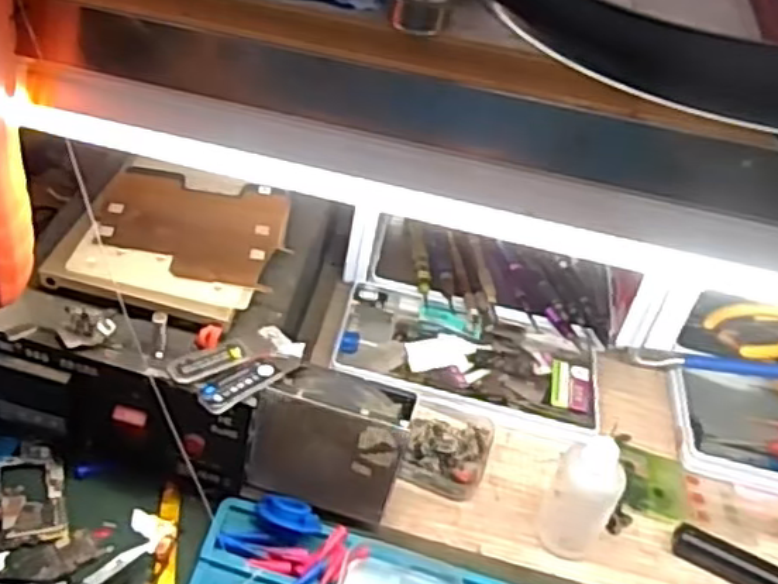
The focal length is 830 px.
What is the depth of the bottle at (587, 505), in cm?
45.5
